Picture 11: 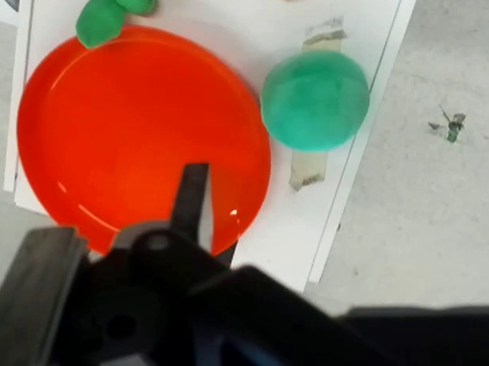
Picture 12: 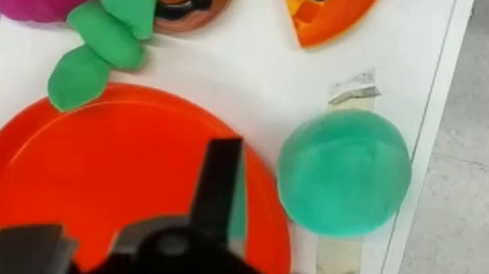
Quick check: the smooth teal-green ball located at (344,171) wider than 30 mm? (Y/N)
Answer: Y
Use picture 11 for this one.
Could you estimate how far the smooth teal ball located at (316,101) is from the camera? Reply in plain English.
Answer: Somewhere near 334 mm.
